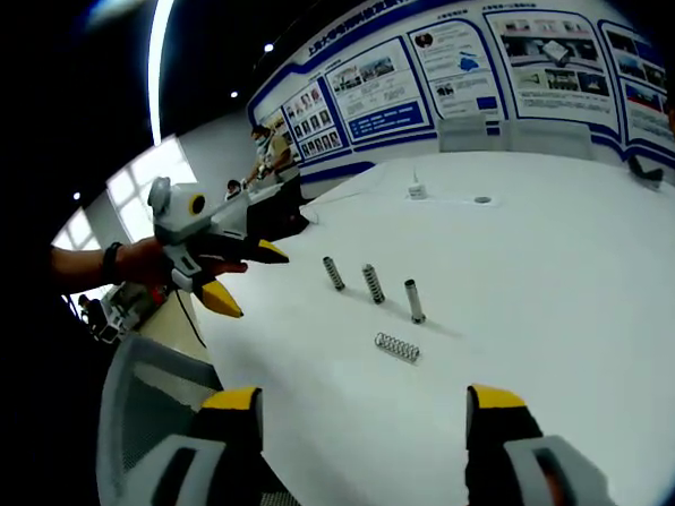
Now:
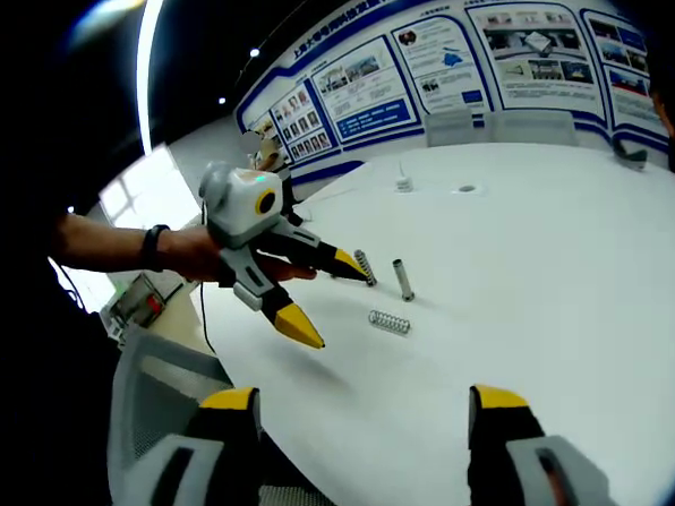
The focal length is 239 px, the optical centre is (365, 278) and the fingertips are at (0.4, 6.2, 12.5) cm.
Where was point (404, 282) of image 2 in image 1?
[416, 304]
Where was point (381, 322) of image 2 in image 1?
[388, 345]
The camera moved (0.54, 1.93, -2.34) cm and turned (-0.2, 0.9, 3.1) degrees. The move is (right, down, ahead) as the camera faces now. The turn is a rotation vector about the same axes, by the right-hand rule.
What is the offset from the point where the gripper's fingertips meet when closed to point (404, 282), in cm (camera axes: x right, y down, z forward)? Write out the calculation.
Match in image 1: (416, 304)
Lens distortion: small
With the camera's turn undone = (416, 304) rotated by (0.2, -0.9, -3.1) degrees = (413, 300)
Disparity in y = 300 − 282 = 18 px
Pixels from centre = 300 − 278 = 22 px
Depth = (focal length × move down − pixels from centre × move ahead) ÷ disparity = (239 × 1.93 − 22 × (-2.34)) ÷ 18 = (461.27 − (-51.48)) ÷ 18 = 512.75 ÷ 18 = 28.5 cm
Right of the camera ≈ 4.8 cm
Down from the camera ≈ 0.4 cm
Offset = (right, down, depth) − fingertips = (4.8, 0.4, 28.5) − (0.4, 6.2, 12.5) = (4.4, -5.8, 16.0) cm
Between the fingers? no
